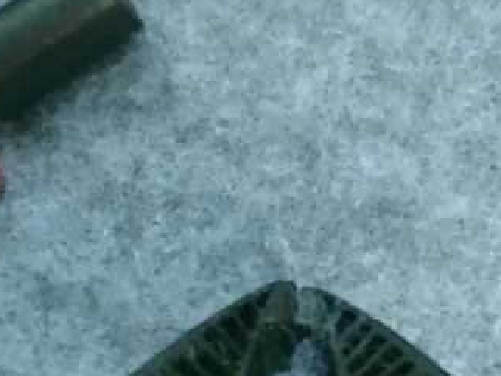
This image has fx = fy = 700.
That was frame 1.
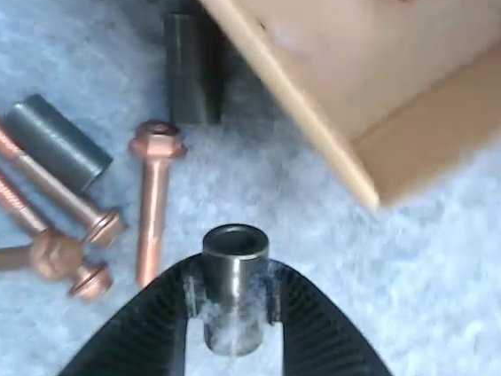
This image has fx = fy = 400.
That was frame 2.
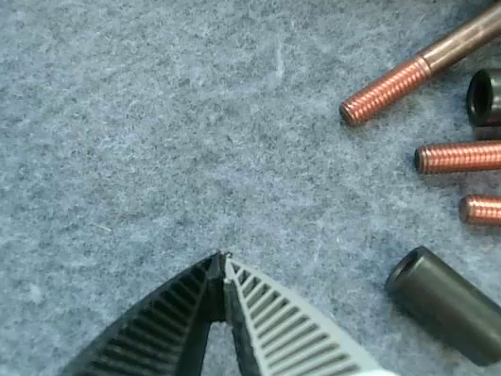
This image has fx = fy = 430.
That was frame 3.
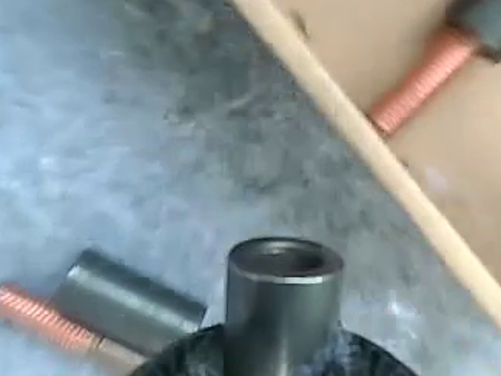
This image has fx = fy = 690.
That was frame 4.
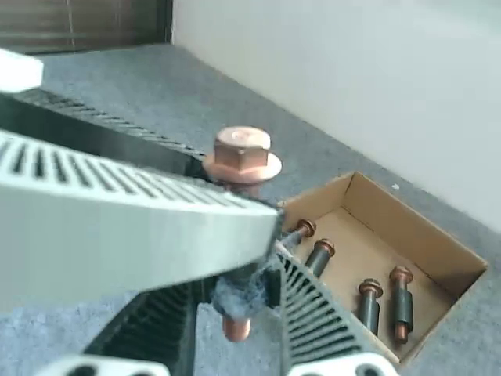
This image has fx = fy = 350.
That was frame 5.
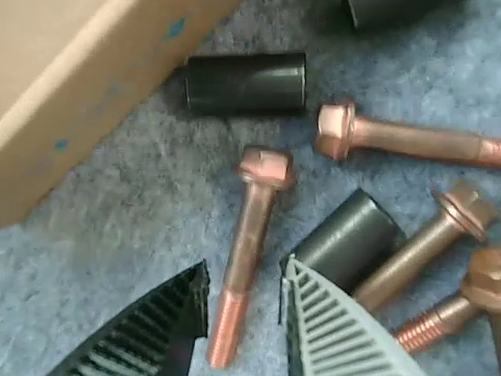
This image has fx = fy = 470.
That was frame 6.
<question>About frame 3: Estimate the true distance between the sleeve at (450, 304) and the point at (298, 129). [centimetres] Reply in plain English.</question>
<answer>The distance of the sleeve at (450, 304) from the point at (298, 129) is about 7.1 cm.</answer>
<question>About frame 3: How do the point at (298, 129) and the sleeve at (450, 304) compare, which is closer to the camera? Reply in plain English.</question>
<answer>Comparing the point at (298, 129) with the sleeve at (450, 304), the nearer to the camera is the sleeve at (450, 304).</answer>
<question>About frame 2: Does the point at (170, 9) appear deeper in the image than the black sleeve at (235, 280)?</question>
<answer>yes</answer>
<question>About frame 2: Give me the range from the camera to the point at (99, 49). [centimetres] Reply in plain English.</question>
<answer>The point at (99, 49) sits 13.7 cm from the camera.</answer>
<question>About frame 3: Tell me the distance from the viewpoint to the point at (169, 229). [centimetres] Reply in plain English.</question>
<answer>Judging by eye, the point at (169, 229) is 14.3 cm from the camera.</answer>
